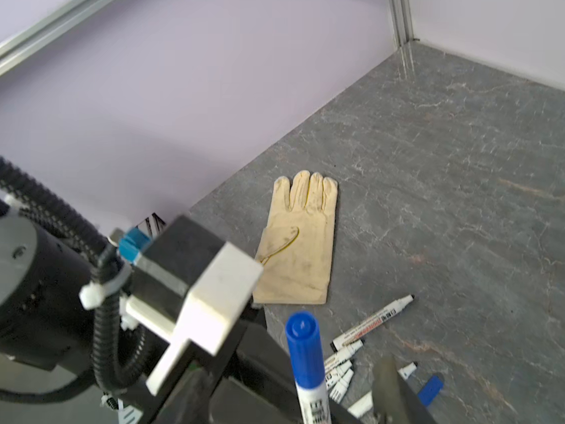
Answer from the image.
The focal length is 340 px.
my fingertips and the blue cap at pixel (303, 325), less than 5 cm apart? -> Yep
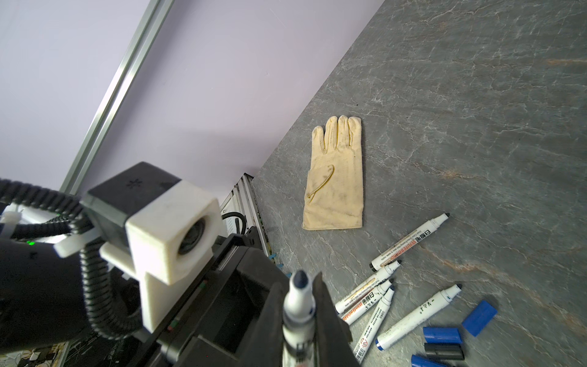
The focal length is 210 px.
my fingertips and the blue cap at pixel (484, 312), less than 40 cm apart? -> Yep
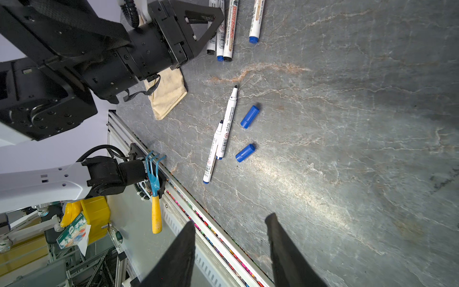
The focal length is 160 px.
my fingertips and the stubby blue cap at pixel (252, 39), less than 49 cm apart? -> Yep
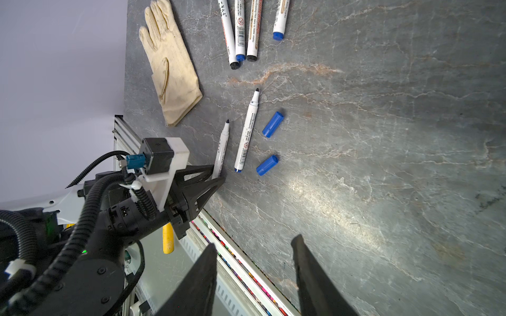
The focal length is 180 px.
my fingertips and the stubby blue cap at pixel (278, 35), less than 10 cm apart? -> Nope
